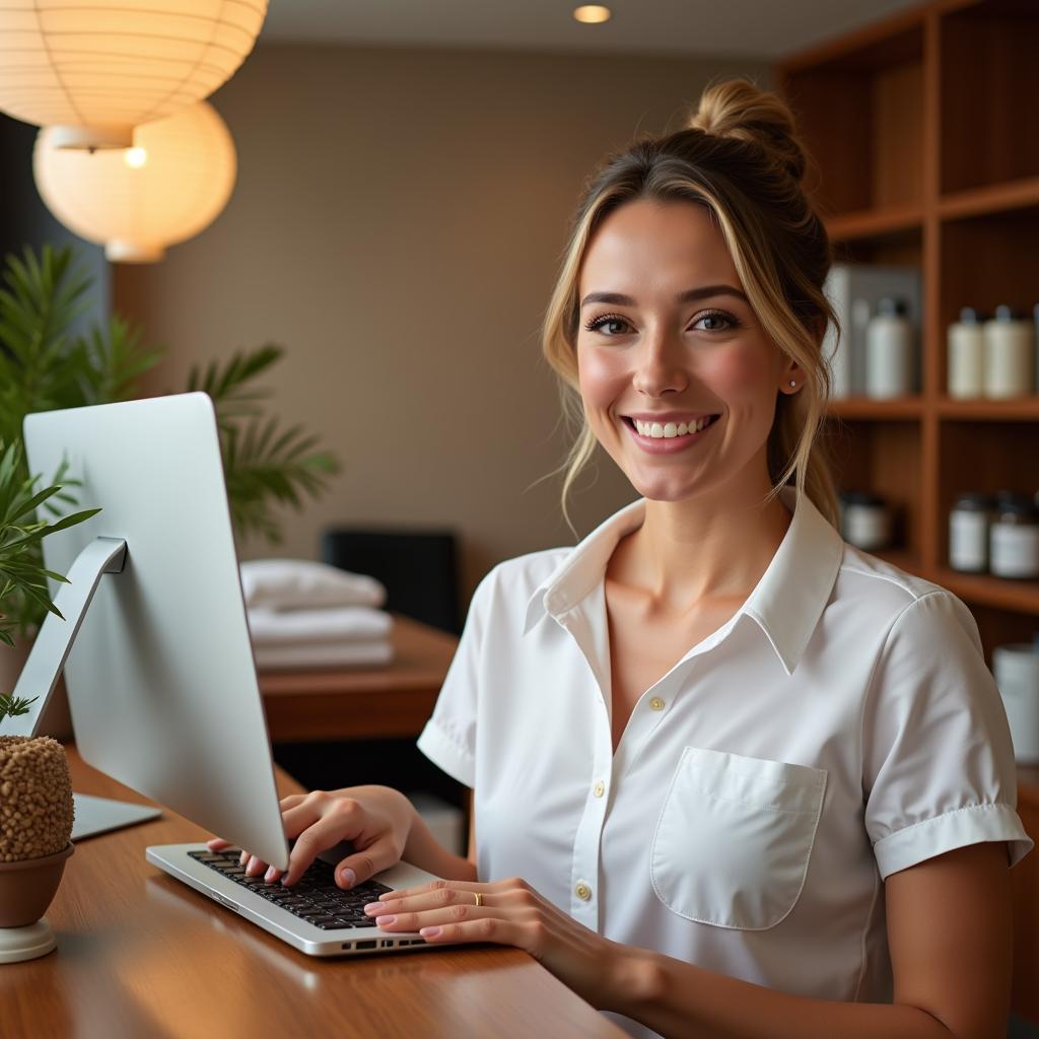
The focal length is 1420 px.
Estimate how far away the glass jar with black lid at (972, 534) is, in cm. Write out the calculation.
Opposite edges: (972, 494), (966, 573)
Actual size ≈ 18.3 cm
Apparent size = √((972 − 966)² + (573 − 494)²) = 79 px
Depth = focal length × actual size ÷ apparent size = 1420 × 18.3 ÷ 79 = 328.9 cm
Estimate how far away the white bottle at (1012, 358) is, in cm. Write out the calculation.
Opposite edges: (1005, 305), (1005, 399)
Actual size ≈ 21.0 cm
Apparent size = 399 − 305 = 94 px
Depth = focal length × actual size ÷ apparent size = 1420 × 21.0 ÷ 94 = 317.2 cm
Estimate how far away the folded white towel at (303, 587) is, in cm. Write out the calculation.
Opposite edges: (242, 587), (383, 587)
Actual size ≈ 28.6 cm
Apparent size = 383 − 242 = 141 px
Depth = focal length × actual size ÷ apparent size = 1420 × 28.6 ÷ 141 = 288.0 cm
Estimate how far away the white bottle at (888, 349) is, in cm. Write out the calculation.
Opposite edges: (890, 298), (890, 399)
Actual size ≈ 25.7 cm
Apparent size = 399 − 298 = 101 px
Depth = focal length × actual size ÷ apparent size = 1420 × 25.7 ÷ 101 = 361.3 cm
